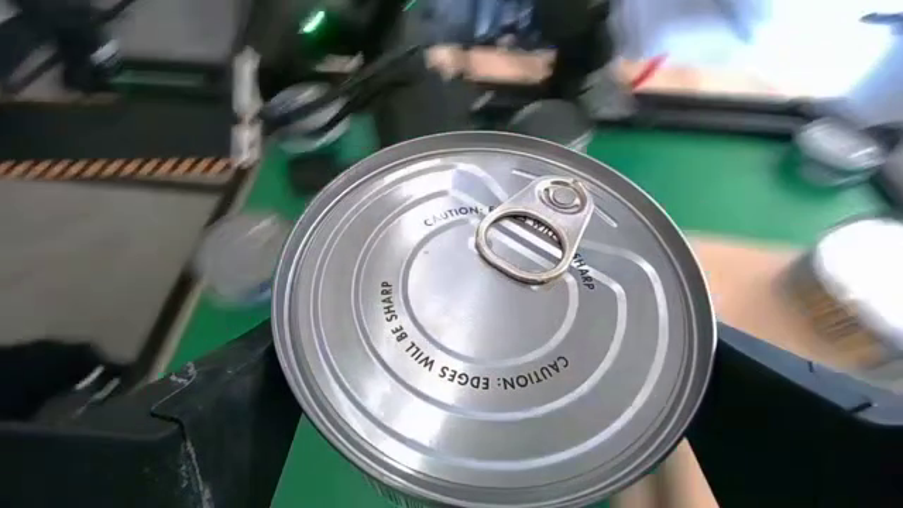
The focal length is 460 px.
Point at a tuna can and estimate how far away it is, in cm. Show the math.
Location: (494, 316)
Endpoints: (272, 317), (713, 321)
Span in the image = sqrt((713 - 272)**2 + (321 - 317)**2) = 441 px
Physical span ~ 8.2 cm
Distance = focal length * physical span / span in the image = 460 * 8.2 / 441 = 8.6 cm
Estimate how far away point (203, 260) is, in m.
0.386
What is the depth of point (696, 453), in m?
0.090
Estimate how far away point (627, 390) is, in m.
0.078
